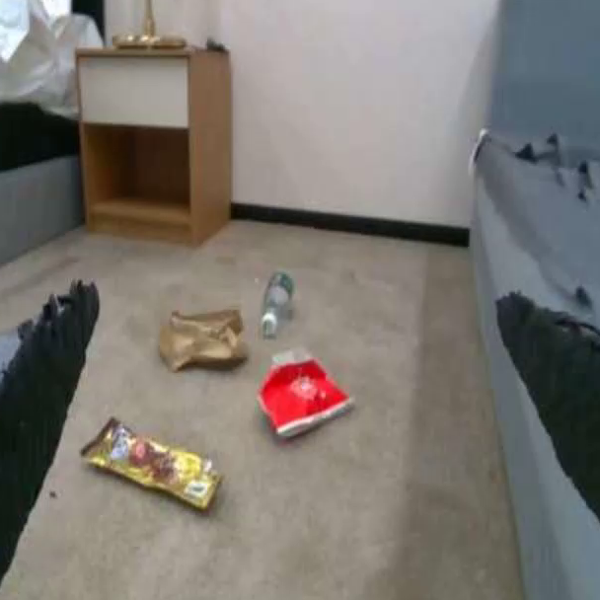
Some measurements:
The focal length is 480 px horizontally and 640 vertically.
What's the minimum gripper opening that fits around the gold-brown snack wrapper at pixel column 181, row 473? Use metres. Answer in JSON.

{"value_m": 0.06}

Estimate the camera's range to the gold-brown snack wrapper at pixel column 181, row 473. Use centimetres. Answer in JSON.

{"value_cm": 65}

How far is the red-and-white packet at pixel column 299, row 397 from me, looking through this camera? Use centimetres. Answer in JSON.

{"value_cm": 77}

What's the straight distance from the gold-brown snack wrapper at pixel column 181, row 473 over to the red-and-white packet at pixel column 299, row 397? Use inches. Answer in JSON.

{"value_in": 9}

